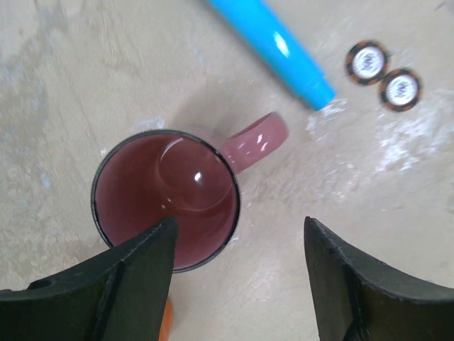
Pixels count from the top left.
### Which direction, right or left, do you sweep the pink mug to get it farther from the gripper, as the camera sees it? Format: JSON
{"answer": "left"}

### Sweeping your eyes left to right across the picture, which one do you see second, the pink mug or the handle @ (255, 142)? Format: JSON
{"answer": "the handle"}

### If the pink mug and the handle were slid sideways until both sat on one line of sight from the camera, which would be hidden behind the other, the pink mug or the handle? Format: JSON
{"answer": "the pink mug"}

